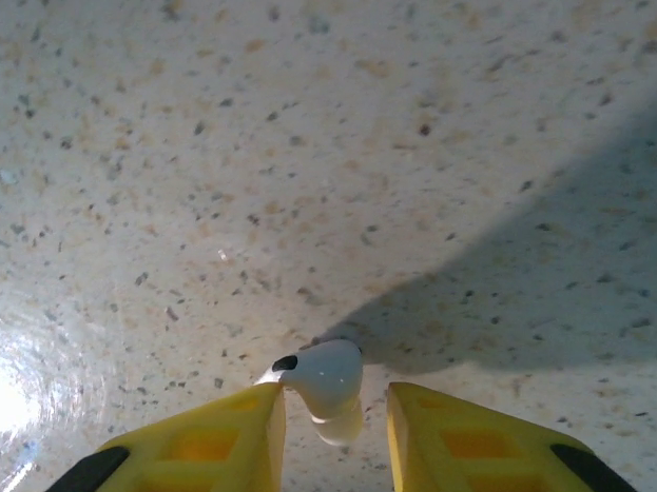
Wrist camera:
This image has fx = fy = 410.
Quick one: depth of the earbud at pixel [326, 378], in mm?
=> 92 millimeters
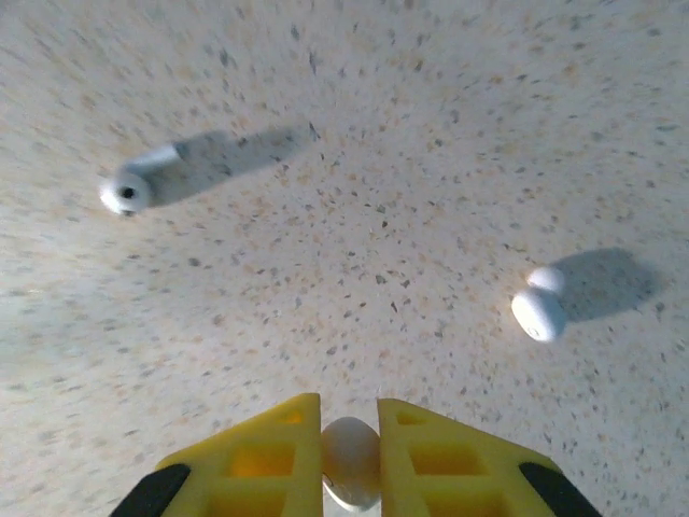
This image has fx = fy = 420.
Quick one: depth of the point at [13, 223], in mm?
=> 157 millimeters
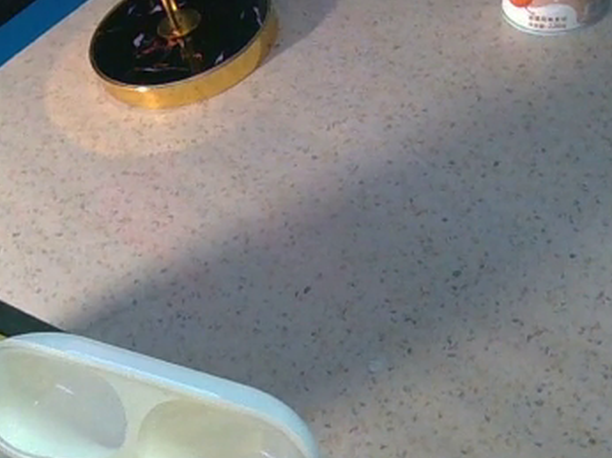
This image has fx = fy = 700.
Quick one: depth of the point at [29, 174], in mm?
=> 520 millimeters
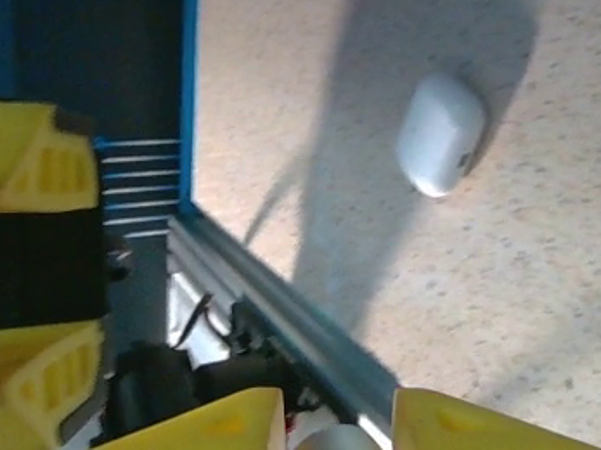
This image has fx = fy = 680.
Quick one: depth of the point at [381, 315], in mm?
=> 425 millimeters
